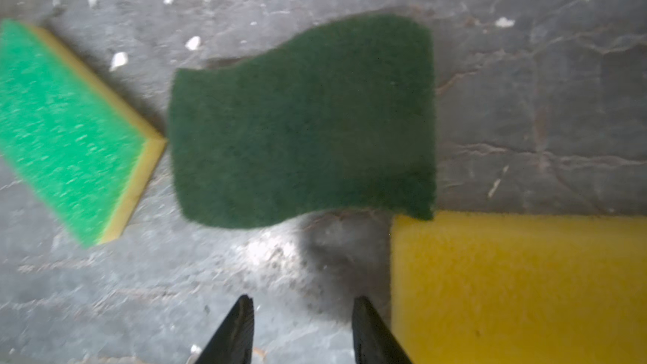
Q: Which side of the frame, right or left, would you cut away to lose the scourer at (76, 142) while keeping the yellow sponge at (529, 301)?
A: Left
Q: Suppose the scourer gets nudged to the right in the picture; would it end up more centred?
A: Yes
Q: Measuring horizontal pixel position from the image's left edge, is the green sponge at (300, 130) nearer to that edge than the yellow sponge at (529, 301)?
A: Yes
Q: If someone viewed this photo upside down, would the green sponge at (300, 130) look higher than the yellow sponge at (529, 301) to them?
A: No
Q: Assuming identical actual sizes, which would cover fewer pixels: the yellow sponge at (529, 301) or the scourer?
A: The scourer
